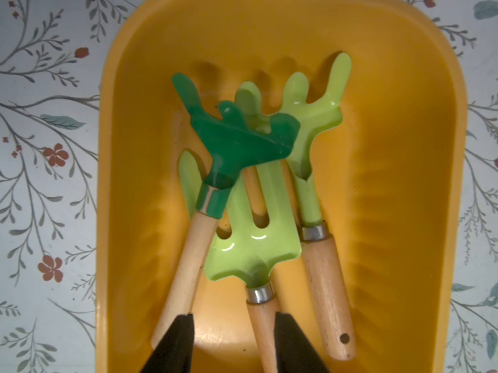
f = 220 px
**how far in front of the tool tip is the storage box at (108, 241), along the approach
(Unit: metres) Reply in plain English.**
Counting only the direction the gripper points, the storage box at (108, 241) is ahead of the jaw tips by 0.017 metres.

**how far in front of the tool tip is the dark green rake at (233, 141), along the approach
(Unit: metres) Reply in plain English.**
Counting only the direction the gripper points, the dark green rake at (233, 141) is ahead of the jaw tips by 0.070 metres.

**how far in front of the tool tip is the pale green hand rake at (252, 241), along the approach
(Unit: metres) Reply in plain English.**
Counting only the direction the gripper points, the pale green hand rake at (252, 241) is ahead of the jaw tips by 0.063 metres.

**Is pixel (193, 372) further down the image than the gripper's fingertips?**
Yes.

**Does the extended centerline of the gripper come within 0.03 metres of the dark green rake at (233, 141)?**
No

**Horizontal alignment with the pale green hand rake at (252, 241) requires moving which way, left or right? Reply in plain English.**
To center on the pale green hand rake at (252, 241), the arm must translate right.

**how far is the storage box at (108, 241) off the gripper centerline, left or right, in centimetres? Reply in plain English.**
To line the gripper up with the storage box at (108, 241), it needs to move 5.2 centimetres to the left.

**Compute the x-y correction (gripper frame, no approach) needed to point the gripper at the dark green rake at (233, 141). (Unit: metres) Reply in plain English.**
The alignment correction needed for the dark green rake at (233, 141) in the gripper's own frame is 0.002 metres to the right and 0.056 metres up.

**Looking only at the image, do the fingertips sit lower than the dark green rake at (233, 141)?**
Yes.

